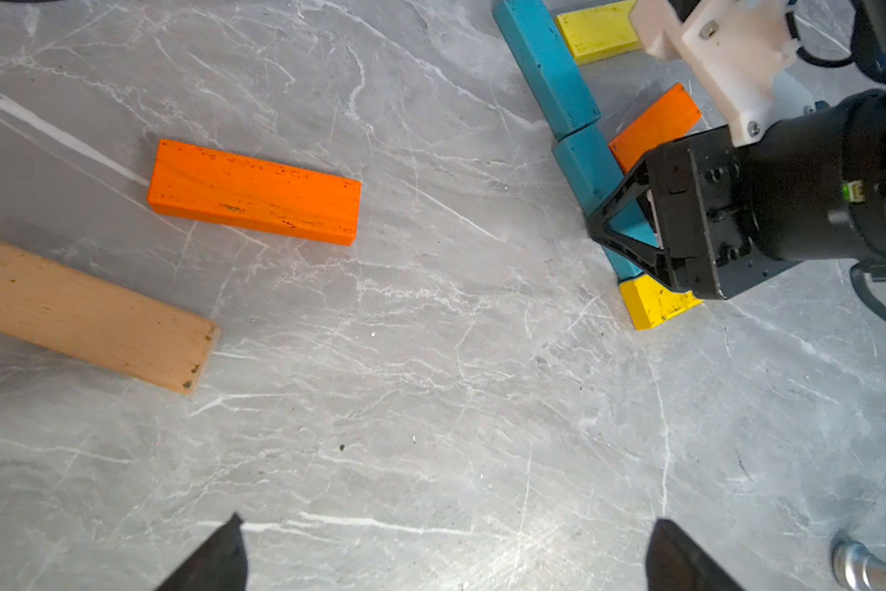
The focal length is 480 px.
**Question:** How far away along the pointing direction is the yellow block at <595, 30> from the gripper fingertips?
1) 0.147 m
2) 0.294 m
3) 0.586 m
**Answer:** 2

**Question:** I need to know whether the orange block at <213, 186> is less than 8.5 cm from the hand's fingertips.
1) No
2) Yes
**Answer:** 1

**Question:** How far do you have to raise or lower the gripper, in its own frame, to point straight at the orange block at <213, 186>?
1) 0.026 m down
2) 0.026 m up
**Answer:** 2

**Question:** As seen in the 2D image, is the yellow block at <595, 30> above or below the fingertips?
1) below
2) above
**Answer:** 2

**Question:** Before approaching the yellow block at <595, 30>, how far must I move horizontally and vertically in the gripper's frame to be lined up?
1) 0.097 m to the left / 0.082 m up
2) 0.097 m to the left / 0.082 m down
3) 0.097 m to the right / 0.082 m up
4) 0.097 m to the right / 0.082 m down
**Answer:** 3

